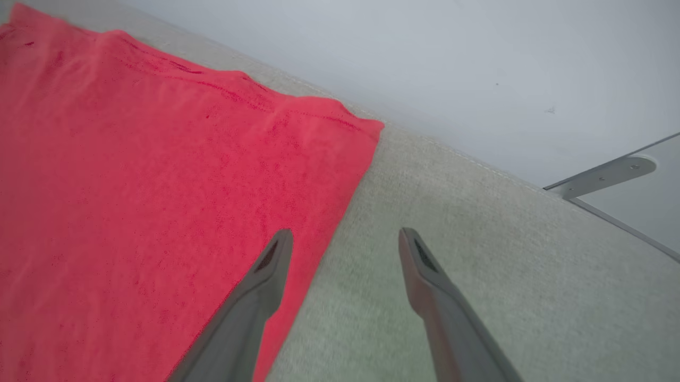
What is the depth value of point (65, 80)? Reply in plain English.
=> Point (65, 80) is at a depth of 248 mm.
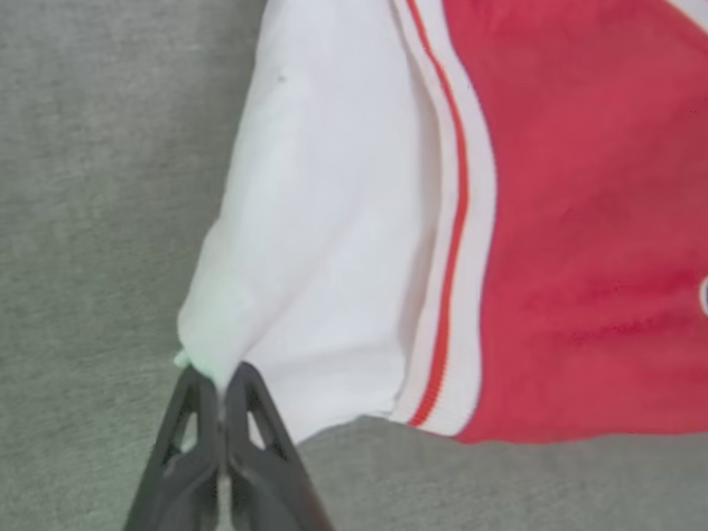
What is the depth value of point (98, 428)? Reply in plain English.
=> Point (98, 428) is at a depth of 146 mm.
